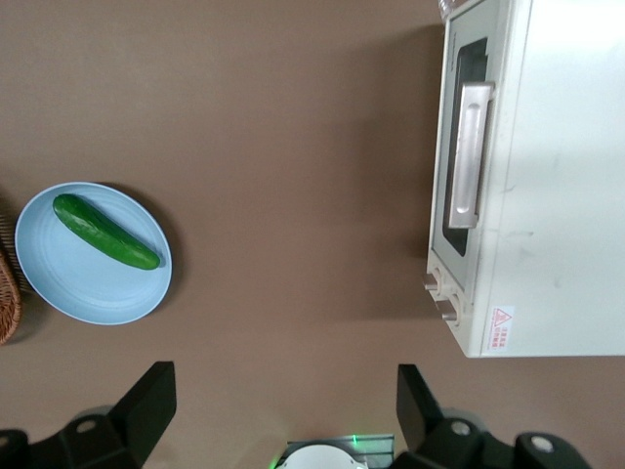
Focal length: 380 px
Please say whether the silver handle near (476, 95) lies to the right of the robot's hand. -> Yes.
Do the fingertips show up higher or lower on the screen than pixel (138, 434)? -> The fingertips are higher in the photo.
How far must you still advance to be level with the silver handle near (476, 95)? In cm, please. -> About 19.4 centimetres along the axis.
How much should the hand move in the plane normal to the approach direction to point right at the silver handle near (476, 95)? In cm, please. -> Move the gripper 14.8 centimetres right and 15.2 centimetres up.
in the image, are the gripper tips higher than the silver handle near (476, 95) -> No.
